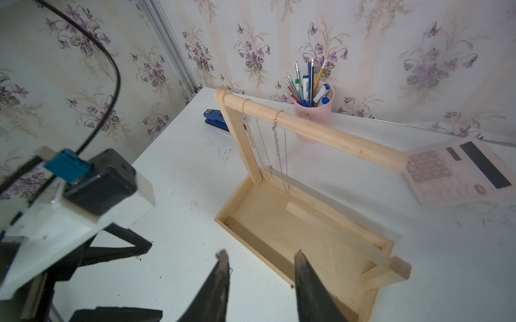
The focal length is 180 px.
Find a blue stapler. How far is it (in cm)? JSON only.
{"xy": [212, 114], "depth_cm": 57.2}
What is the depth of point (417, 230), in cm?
33.7
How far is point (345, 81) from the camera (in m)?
0.488
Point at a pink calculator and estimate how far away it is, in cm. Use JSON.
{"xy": [457, 172], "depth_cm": 35.6}
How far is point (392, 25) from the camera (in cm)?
36.8
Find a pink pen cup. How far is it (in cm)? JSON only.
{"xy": [318, 114], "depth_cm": 41.3}
